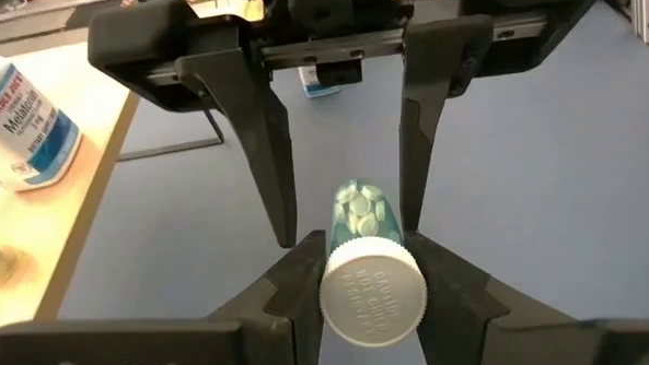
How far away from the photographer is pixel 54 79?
29.5cm

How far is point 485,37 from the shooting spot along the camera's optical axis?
11.9 cm

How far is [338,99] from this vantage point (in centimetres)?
43.7

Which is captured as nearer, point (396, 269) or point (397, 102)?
point (396, 269)

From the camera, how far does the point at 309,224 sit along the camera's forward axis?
34.2 cm

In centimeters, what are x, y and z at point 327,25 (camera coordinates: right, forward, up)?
(0.1, 13.7, 6.1)

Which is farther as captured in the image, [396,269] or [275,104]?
[275,104]

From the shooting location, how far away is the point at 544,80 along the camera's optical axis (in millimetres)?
395

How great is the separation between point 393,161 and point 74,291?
0.341 metres

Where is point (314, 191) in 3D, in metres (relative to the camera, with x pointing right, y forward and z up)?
(-0.010, 0.363, -0.010)

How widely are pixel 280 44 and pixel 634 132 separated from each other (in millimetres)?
371

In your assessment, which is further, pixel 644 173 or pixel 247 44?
pixel 644 173

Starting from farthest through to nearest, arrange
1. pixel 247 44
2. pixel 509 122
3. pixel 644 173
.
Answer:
pixel 509 122, pixel 644 173, pixel 247 44

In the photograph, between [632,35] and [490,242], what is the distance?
341 mm

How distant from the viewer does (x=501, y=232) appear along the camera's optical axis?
301 millimetres

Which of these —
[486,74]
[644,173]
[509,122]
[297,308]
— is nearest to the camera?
[297,308]

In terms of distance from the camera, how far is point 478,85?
40.9 centimetres

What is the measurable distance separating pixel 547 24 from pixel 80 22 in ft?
11.000

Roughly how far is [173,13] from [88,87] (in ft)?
0.625

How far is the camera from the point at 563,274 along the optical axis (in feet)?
0.889

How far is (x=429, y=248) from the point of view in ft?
0.296

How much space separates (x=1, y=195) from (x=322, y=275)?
0.242m

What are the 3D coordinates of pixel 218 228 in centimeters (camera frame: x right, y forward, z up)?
(-10.7, 35.9, -4.7)
